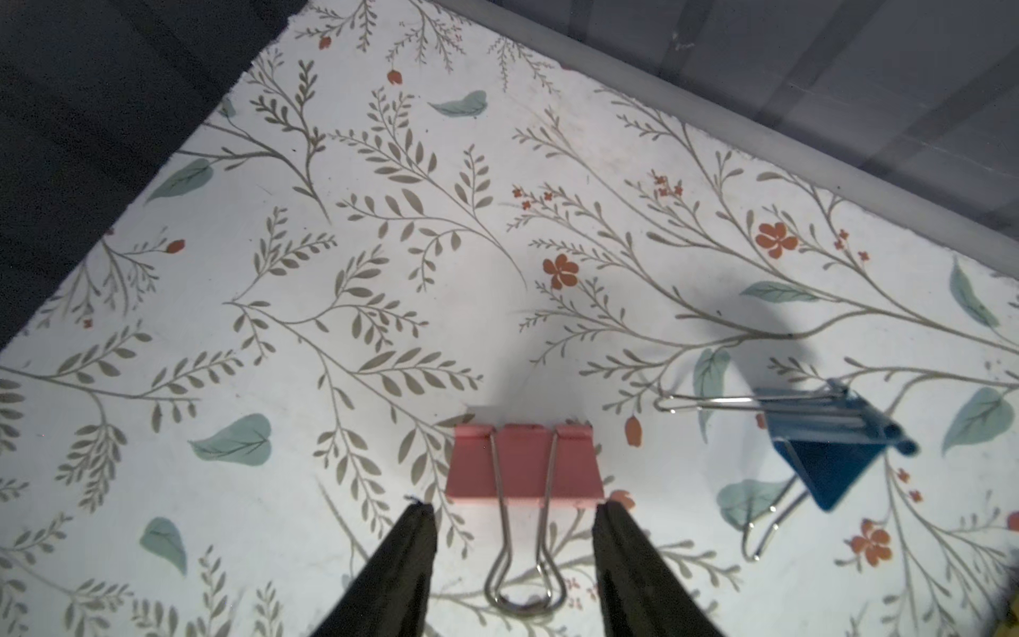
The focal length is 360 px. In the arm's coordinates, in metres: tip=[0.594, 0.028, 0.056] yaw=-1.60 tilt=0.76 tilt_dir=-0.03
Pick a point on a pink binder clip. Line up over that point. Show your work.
Pink binder clip: at (524, 463)
Spot straight below the gripper: (509, 508)
Gap right in the image ~ 0.006 m
Gap up in the image ~ 0.011 m
Image right, in the arm's axes = (cos(yaw), sin(yaw)) = (cos(-1.60), sin(-1.60)) = (-0.029, -1.000)
Image up, in the arm's axes = (-sin(yaw), cos(yaw)) = (1.000, -0.029)
Move = gap right * image right + gap up * image up = 0.006 * (-0.029, -1.000) + 0.011 * (1.000, -0.029) = (0.011, -0.006) m
Goal = tip + move = (0.594, 0.028) + (0.011, -0.006) = (0.605, 0.022) m
Length of the move = sqrt(0.011**2 + (-0.006)**2) = 0.013 m
Lined up before the move (within 0.02 m)? 0.013 < 0.02, so yes
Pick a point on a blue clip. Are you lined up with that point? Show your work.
Blue clip: at (827, 457)
Spot straight below the gripper: (509, 508)
Gap right in the image ~ 0.083 m
Gap up in the image ~ 0.014 m
Image right, in the arm's axes = (cos(yaw), sin(yaw)) = (cos(-1.60), sin(-1.60)) = (-0.029, -1.000)
Image up, in the arm's axes = (-sin(yaw), cos(yaw)) = (1.000, -0.029)
Move = gap right * image right + gap up * image up = 0.083 * (-0.029, -1.000) + 0.014 * (1.000, -0.029) = (0.012, -0.083) m
Goal = tip + move = (0.594, 0.028) + (0.012, -0.083) = (0.606, -0.055) m
Length of the move = sqrt(0.012**2 + (-0.083)**2) = 0.084 m
Lined up (within 0.02 m)? 0.084 >= 0.02, so no
